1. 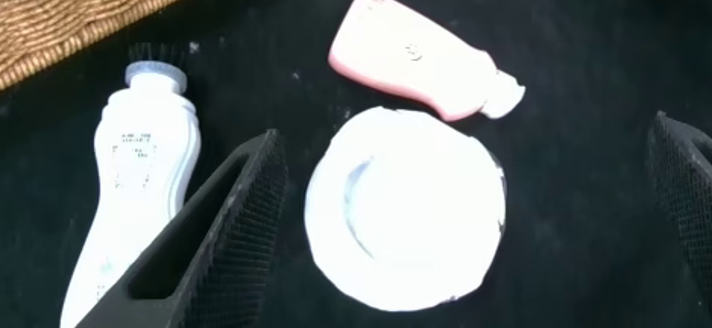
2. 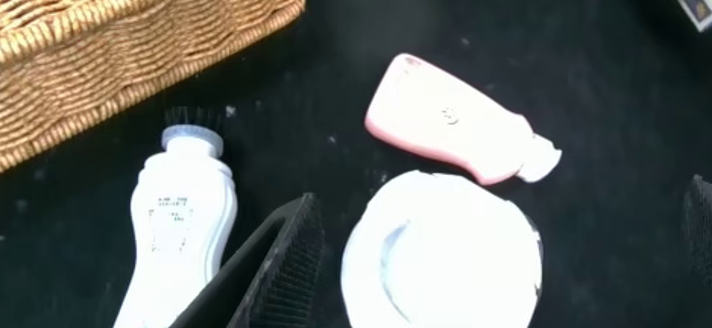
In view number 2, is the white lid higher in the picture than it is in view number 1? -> no
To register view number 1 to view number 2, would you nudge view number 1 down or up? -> down
